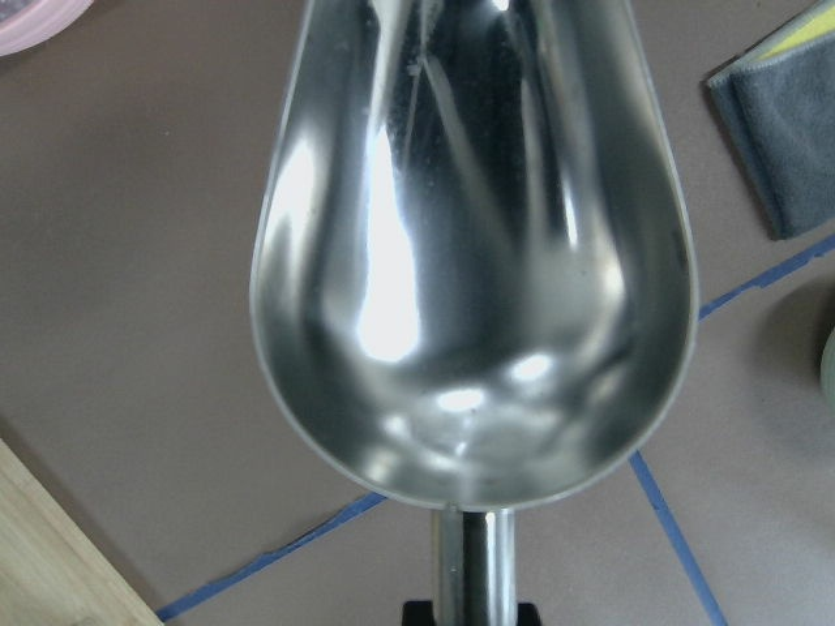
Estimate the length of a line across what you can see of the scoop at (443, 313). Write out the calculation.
Real size ≈ 11.5 cm
Edge pixels: (252, 313), (694, 313)
Apparent size = 694 − 252 = 442 px
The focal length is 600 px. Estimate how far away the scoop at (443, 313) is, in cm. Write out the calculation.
Distance = focal length × real size / apparent size = 600 × 11.5 / 442 = 15.6 cm
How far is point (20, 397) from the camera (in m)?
0.38
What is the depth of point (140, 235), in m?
0.37
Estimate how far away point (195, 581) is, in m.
0.41
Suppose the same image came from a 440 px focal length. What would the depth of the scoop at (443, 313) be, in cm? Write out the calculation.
Distance = focal length × real size / apparent size = 440 × 11.5 / 442 = 11.4 cm
